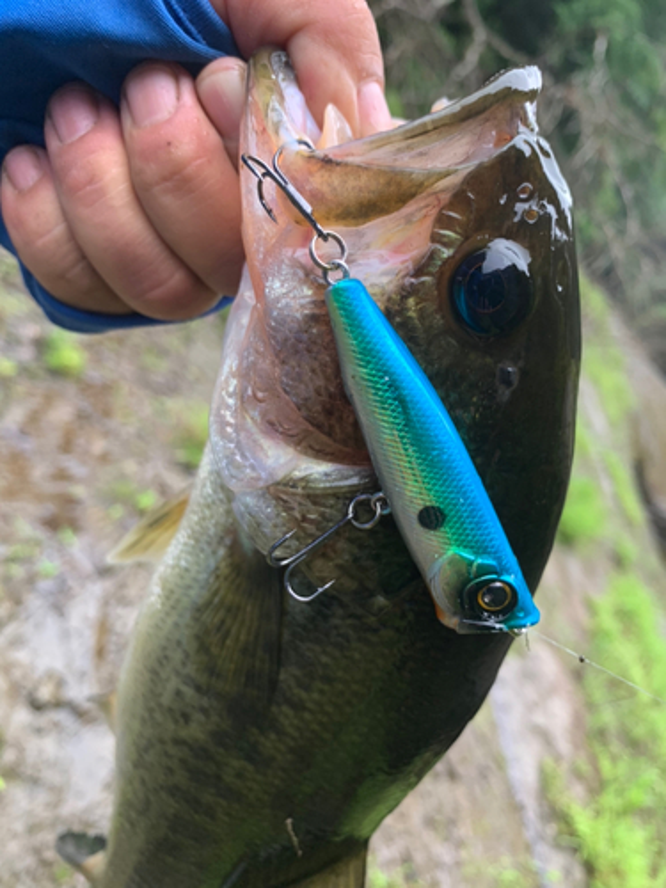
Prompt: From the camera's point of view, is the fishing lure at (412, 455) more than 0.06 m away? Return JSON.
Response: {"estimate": true}

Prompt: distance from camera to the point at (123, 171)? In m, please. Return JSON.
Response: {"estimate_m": 0.178}

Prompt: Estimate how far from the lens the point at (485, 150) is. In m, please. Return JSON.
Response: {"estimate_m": 0.156}

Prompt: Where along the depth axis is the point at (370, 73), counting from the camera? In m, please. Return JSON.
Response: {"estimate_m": 0.181}

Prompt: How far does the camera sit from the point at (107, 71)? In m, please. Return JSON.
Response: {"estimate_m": 0.171}

